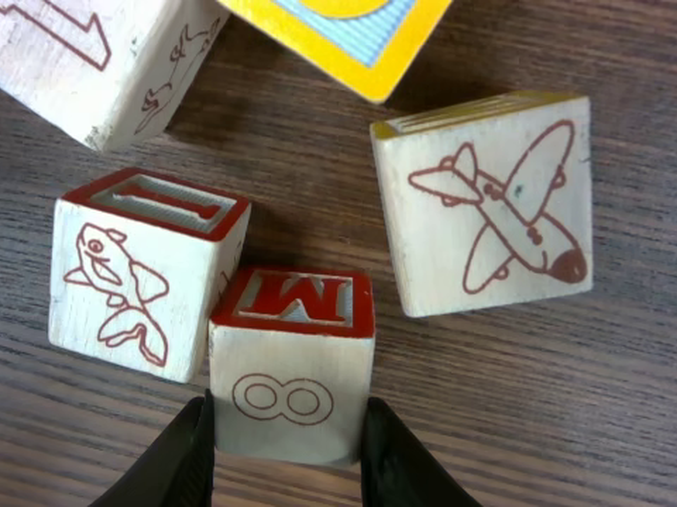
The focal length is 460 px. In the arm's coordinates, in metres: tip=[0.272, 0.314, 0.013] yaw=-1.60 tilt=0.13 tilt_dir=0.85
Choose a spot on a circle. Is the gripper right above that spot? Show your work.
Circle: at (308, 400)
Going straight down, the gripper lands at: (287, 420)
Offset right in the picture ≈ 0.005 m
Offset up in the picture ≈ 0.012 m
Picture right, in the arm's axes = (cos(yaw), sin(yaw)) = (cos(-1.60), sin(-1.60)) = (-0.029, -1.000)
Picture up, in the arm's axes = (-sin(yaw), cos(yaw)) = (1.000, -0.029)
Move = offset right · picture right + offset up · picture up = 0.005 · (-0.029, -1.000) + 0.012 · (1.000, -0.029) = (0.012, -0.005) m
New position = tip + move = (0.272, 0.314) + (0.012, -0.005) = (0.284, 0.309) m
Length of the move = √(0.012² + (-0.005)²) = 0.013 m
Lined up (within 0.02 m)? 0.013 < 0.02, so yes
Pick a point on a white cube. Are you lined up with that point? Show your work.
White cube: at (150, 230)
Going straight down, the gripper lands at: (287, 420)
Offset right in the picture ≈ -0.022 m
Offset up in the picture ≈ 0.042 m
Picture right, in the arm's axes = (cos(yaw), sin(yaw)) = (cos(-1.60), sin(-1.60)) = (-0.029, -1.000)
Picture up, in the arm's axes = (-sin(yaw), cos(yaw)) = (1.000, -0.029)
Move = offset right · picture right + offset up · picture up = -0.022 · (-0.029, -1.000) + 0.042 · (1.000, -0.029) = (0.043, 0.021) m
New position = tip + move = (0.272, 0.314) + (0.043, 0.021) = (0.315, 0.335) m
Length of the move = √(0.043² + 0.021²) = 0.048 m
Lined up (within 0.02 m)? 0.048 ≥ 0.02, so no
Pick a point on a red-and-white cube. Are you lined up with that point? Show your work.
Red-and-white cube: at (291, 326)
Going straight down, the gripper lands at: (287, 420)
Offset right in the picture ≈ 0.001 m
Offset up in the picture ≈ 0.025 m
Picture right, in the arm's axes = (cos(yaw), sin(yaw)) = (cos(-1.60), sin(-1.60)) = (-0.029, -1.000)
Picture up, in the arm's axes = (-sin(yaw), cos(yaw)) = (1.000, -0.029)
Move = offset right · picture right + offset up · picture up = 0.001 · (-0.029, -1.000) + 0.025 · (1.000, -0.029) = (0.025, -0.002) m
New position = tip + move = (0.272, 0.314) + (0.025, -0.002) = (0.297, 0.312) m
Length of the move = √(0.025² + (-0.002)²) = 0.025 m
Lined up (within 0.02 m)? 0.025 ≥ 0.02, so no
